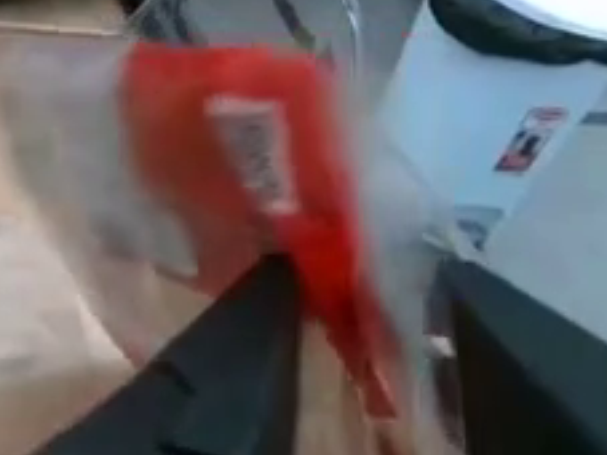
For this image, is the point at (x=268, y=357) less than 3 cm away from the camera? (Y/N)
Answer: N
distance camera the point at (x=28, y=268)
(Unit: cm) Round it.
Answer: It's about 27 cm away.
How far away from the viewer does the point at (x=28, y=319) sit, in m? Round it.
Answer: I'd say 0.26 m.
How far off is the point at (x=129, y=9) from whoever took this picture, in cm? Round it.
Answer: Depth: 41 cm.
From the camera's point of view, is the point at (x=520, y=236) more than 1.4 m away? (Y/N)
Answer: Y
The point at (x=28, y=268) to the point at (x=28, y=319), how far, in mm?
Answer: Roughly 21 mm in a straight line.
